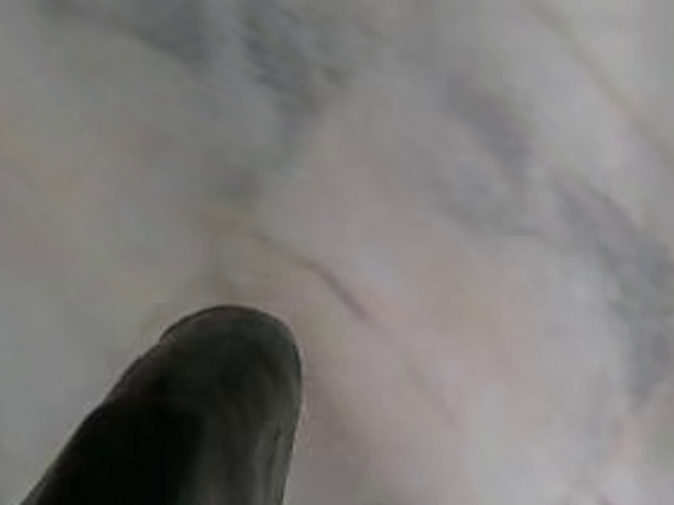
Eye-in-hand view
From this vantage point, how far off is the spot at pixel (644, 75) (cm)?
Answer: The range from the camera to the spot at pixel (644, 75) is 61.3cm.
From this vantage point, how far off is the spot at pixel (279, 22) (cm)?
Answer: The range from the camera to the spot at pixel (279, 22) is 63.4cm.
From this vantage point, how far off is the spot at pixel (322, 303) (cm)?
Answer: The range from the camera to the spot at pixel (322, 303) is 61.3cm.
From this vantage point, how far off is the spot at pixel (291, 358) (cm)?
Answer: The range from the camera to the spot at pixel (291, 358) is 10.6cm.
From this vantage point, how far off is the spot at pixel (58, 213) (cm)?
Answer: The range from the camera to the spot at pixel (58, 213) is 63.1cm.
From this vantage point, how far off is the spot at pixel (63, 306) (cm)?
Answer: The range from the camera to the spot at pixel (63, 306) is 62.5cm.
